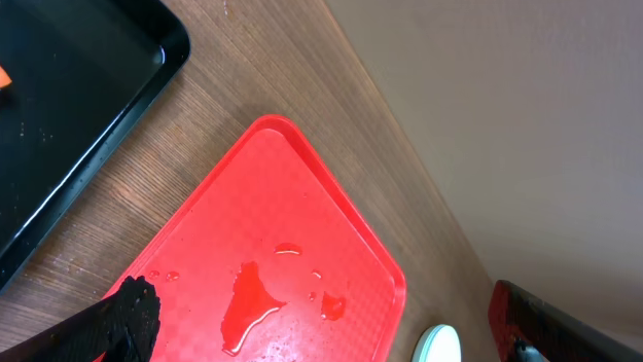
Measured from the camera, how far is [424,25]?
17.65 inches

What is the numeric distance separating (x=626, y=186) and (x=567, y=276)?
35.2cm

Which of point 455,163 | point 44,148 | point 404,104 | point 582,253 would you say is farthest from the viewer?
point 582,253

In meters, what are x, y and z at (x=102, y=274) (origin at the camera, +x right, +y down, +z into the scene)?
(-0.175, 0.075, 0.266)

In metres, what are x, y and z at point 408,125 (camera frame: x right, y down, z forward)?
(0.160, -0.100, 0.608)

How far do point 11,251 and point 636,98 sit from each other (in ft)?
2.11

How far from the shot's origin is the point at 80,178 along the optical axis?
10.03 inches

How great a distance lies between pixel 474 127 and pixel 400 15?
0.22 metres

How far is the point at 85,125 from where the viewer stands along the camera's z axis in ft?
0.85

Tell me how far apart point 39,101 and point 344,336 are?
0.43 metres

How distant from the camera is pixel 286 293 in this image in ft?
1.30

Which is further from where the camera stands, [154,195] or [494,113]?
[494,113]

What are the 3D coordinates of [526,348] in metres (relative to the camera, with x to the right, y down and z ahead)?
(0.050, 0.041, 0.080)

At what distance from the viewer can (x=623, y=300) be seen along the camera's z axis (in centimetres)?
75.6

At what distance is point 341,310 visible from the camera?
1.530 ft

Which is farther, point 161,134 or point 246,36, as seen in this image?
point 246,36

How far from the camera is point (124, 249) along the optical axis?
0.28m

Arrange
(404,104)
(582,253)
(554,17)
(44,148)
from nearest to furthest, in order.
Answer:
(44,148), (554,17), (404,104), (582,253)

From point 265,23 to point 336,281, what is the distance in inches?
13.65

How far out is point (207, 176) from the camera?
0.32 meters

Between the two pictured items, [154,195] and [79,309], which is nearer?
[79,309]

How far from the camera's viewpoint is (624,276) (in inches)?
26.96

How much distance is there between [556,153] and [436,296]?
1.167ft
